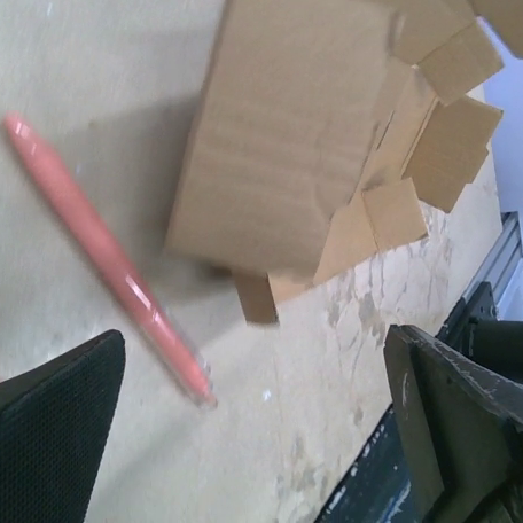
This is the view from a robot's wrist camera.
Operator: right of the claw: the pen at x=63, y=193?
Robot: No
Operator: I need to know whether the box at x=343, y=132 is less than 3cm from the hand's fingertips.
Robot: No
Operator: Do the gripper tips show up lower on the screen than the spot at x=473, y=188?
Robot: Yes
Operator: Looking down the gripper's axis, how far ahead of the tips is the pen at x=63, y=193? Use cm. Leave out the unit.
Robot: 5.0
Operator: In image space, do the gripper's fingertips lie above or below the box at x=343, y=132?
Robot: Below
